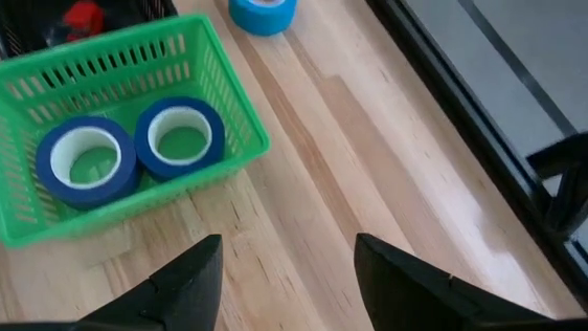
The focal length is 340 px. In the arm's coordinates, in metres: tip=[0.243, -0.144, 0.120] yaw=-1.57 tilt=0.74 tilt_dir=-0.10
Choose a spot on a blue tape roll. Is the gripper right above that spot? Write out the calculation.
Blue tape roll: at (86, 132)
Going straight down, the gripper lands at: (258, 286)
Error right in the picture ≈ -0.119 m
Error up in the picture ≈ 0.095 m
Picture right, in the arm's axes = (cos(yaw), sin(yaw)) = (cos(-1.57), sin(-1.57)) = (0.001, -1.000)
Picture up, in the arm's axes = (-sin(yaw), cos(yaw)) = (1.000, 0.001)
Move = error right × picture right + error up × picture up = -0.119 × (0.001, -1.000) + 0.095 × (1.000, 0.001) = (0.095, 0.119) m
Goal = tip + move = (0.243, -0.144) + (0.095, 0.119) = (0.338, -0.025) m
Length of the move = √(0.095² + 0.119²) = 0.152 m
Lined up (within 0.02 m)? 0.152 ≥ 0.02, so no
